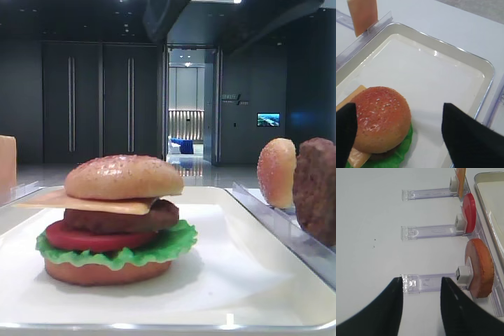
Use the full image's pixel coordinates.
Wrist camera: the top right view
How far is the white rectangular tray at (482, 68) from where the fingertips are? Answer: About 28.3 cm
